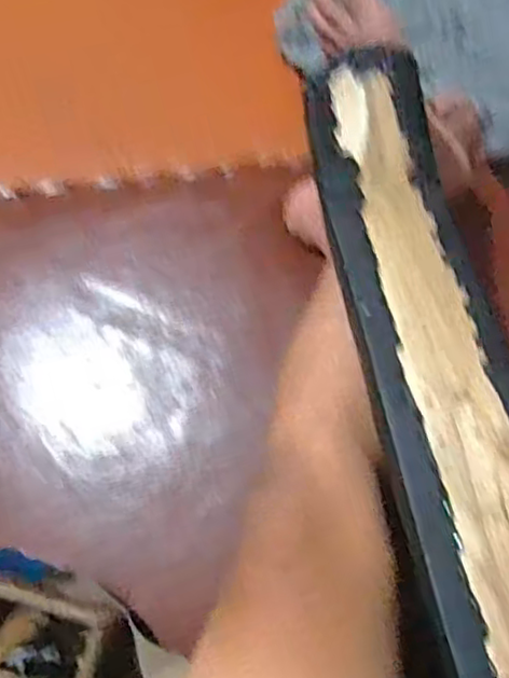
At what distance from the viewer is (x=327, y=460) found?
0.528m

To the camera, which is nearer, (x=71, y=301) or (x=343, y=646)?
(x=343, y=646)

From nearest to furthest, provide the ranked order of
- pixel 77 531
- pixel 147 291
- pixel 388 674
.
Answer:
pixel 388 674 < pixel 77 531 < pixel 147 291

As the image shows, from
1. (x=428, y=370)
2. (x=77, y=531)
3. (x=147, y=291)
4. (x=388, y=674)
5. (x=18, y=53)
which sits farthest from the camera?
(x=18, y=53)

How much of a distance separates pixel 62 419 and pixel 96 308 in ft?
0.424

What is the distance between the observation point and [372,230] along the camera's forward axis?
1.937 feet

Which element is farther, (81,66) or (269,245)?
(81,66)

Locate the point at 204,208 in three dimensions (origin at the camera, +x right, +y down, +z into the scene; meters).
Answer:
(-0.055, -0.149, 0.854)

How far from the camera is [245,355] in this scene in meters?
0.780

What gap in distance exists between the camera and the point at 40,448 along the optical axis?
750mm

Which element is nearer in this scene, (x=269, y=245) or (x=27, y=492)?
(x=27, y=492)

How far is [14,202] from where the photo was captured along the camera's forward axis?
880mm

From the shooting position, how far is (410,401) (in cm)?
51.2

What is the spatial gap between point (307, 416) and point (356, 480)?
0.206 feet

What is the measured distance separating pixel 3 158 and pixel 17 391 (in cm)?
33.7

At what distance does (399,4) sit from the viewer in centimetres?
92.3

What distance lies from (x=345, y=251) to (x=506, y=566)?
0.900 feet

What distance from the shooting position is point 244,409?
761 mm

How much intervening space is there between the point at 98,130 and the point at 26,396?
1.341 ft

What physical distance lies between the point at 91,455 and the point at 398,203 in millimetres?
397

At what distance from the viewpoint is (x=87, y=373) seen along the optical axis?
30.87 inches

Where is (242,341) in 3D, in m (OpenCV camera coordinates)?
(-0.011, 0.005, 0.786)

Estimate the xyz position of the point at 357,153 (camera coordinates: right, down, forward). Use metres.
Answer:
(0.089, -0.154, 0.609)
